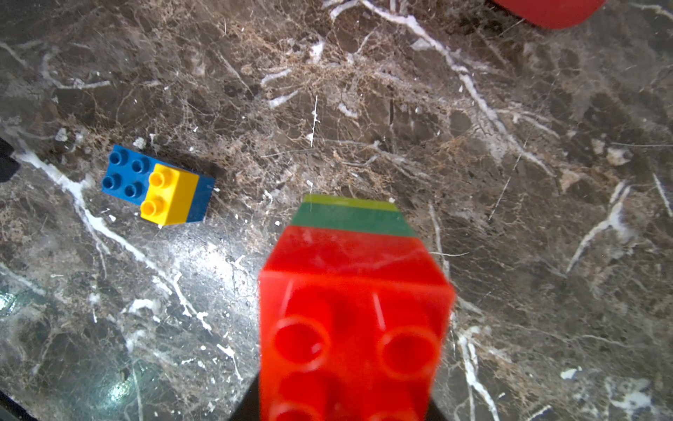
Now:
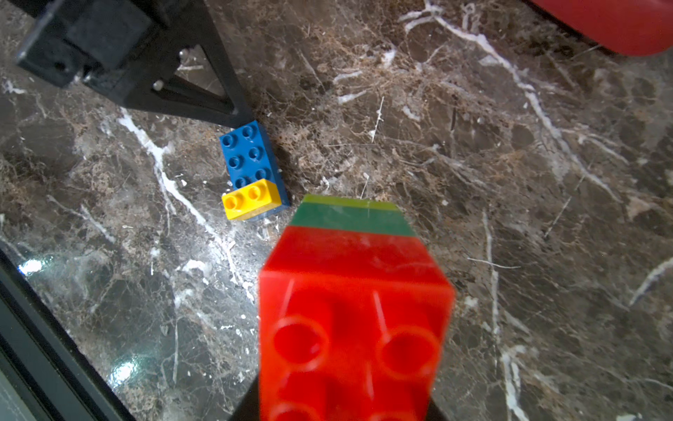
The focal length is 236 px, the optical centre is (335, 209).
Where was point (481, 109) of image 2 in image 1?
[418, 97]
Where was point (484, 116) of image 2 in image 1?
[421, 105]
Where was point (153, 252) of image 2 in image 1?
[91, 298]
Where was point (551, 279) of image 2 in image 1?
[497, 259]
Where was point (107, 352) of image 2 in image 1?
[62, 410]
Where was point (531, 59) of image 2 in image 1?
[462, 38]
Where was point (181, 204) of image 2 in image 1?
[113, 241]
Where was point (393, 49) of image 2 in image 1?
[321, 41]
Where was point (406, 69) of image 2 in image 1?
[337, 62]
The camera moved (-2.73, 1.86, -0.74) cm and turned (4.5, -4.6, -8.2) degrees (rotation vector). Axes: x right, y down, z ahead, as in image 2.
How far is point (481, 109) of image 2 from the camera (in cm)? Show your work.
In image 1: (418, 97)
Lens distortion: small, but non-square pixels can throw off triangulation
Estimated depth ≈ 17.7 cm
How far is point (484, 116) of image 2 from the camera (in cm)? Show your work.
In image 1: (421, 105)
Lens distortion: small, but non-square pixels can throw off triangulation
Estimated depth ≈ 17.6 cm
